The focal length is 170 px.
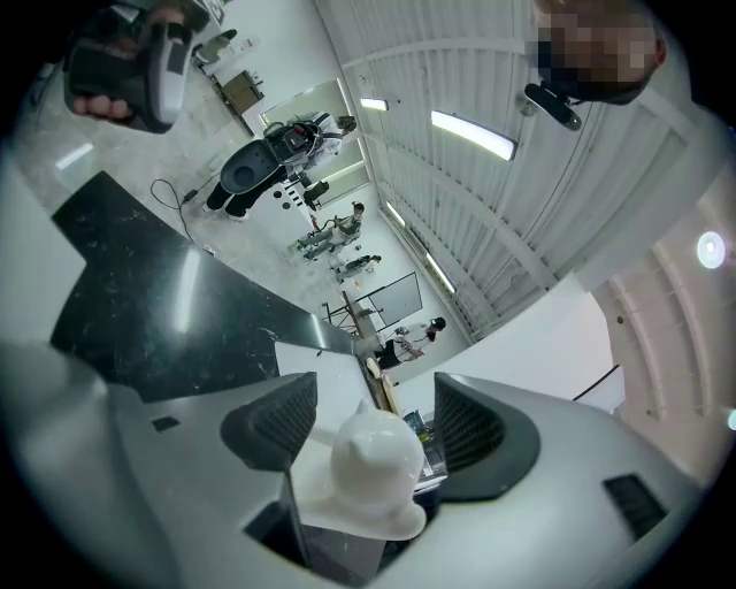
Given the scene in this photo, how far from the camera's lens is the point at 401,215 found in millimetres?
4718

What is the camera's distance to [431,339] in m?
2.362

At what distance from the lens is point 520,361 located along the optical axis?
3.260 ft

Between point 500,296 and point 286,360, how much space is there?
11.637ft

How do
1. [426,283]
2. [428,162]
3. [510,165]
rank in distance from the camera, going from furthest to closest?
1. [426,283]
2. [428,162]
3. [510,165]

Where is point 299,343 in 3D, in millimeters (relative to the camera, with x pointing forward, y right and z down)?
(315, -134, 103)

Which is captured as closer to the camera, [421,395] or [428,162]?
[421,395]

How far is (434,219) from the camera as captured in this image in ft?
12.646

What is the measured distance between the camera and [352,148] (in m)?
4.157

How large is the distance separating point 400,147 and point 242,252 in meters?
3.864

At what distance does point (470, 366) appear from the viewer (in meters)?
1.105

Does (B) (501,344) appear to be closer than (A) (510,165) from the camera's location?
Yes

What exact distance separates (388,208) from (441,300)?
118.13 inches

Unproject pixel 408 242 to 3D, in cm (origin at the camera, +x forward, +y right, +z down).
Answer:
(471.6, 110.9, -134.7)

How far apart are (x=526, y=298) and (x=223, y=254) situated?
150.21 inches

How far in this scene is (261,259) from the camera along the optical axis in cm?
189.4

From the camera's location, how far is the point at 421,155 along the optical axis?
2.869 m

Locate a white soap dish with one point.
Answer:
[374, 461]
